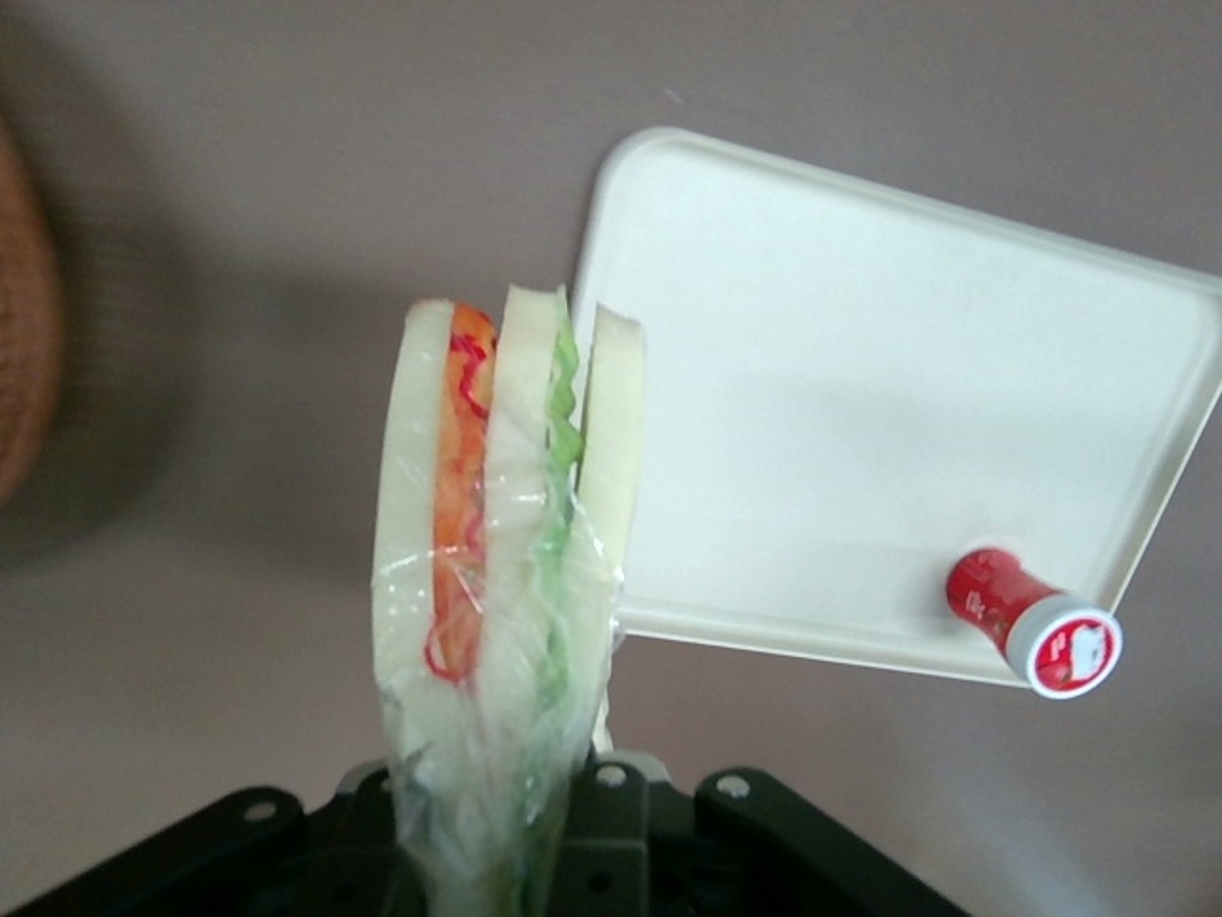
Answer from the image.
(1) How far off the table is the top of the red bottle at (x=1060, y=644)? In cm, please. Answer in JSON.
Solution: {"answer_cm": 8.4}
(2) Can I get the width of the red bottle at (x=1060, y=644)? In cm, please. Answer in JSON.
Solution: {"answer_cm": 4.7}
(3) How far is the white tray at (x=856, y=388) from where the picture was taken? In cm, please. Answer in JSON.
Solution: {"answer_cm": 40.8}
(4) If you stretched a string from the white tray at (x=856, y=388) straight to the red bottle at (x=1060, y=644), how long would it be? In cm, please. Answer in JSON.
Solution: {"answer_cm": 16.9}
